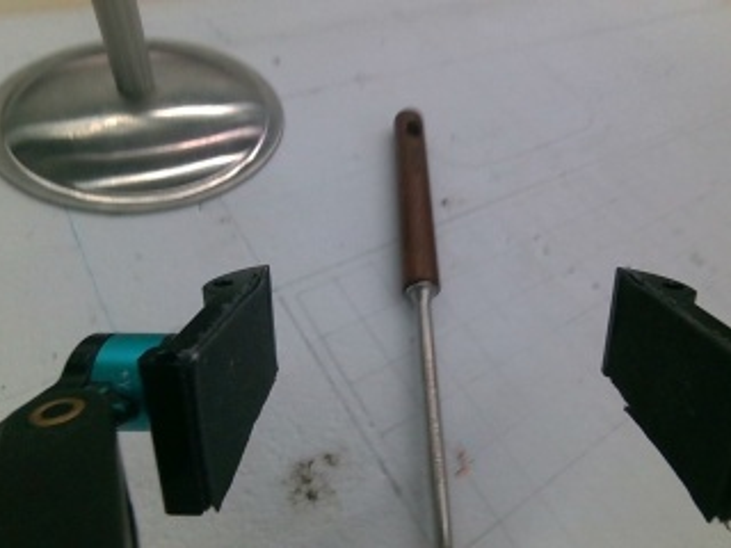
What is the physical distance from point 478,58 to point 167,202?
0.26 m

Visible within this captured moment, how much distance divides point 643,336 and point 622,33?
454 mm

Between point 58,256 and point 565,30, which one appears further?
point 565,30

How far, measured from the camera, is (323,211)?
257 millimetres

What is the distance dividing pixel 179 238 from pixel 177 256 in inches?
0.43

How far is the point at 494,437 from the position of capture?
0.638 ft

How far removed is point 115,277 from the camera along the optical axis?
0.717 feet

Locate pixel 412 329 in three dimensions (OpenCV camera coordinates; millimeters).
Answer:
(21, 25, 220)

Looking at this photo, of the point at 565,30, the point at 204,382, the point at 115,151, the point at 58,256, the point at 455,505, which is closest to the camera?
the point at 204,382

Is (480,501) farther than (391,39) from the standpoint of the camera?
No

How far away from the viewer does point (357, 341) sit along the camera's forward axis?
0.21 m

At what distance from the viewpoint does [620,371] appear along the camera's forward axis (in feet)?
0.31

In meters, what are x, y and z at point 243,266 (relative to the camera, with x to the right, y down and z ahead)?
(-0.055, -0.004, 0.230)

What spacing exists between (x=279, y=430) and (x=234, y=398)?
11.3 centimetres

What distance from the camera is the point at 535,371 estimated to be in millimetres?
215

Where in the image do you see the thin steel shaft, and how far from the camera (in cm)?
(430,400), 19.9 cm

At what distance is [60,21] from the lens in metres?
0.33

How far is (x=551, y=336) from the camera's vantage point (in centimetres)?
22.6
